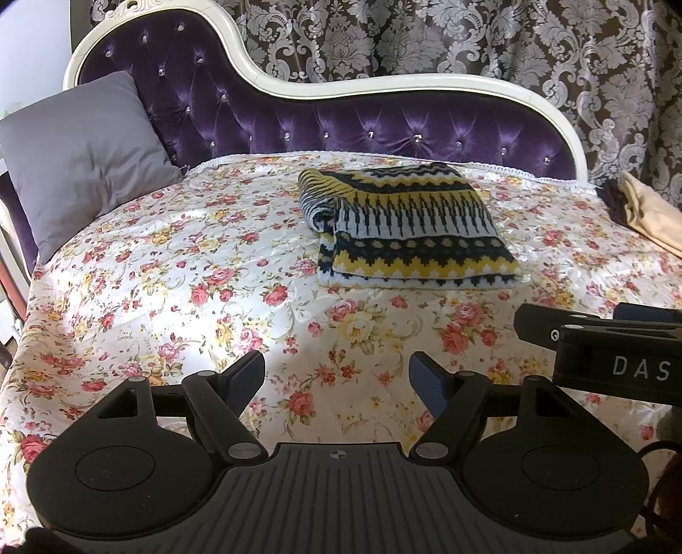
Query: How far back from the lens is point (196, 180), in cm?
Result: Roughly 53.5 cm from the viewpoint.
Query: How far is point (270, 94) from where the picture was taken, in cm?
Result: Depth: 62.6 cm.
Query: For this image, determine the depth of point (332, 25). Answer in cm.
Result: About 51.5 cm from the camera.
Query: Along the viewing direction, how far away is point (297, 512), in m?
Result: Somewhere near 0.042 m.
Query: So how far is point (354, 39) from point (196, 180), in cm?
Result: Roughly 43.6 cm in a straight line.
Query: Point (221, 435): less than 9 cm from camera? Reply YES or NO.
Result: YES
